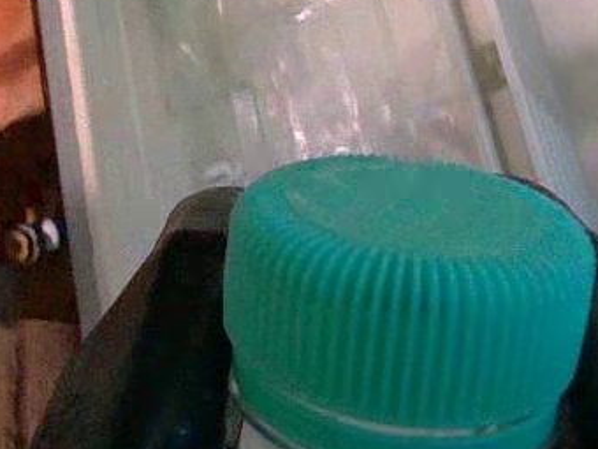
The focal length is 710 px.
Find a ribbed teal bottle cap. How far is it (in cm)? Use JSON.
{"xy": [408, 298], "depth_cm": 5.6}
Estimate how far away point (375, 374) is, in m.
0.06
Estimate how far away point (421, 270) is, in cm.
5.6
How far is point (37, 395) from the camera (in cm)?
39.5
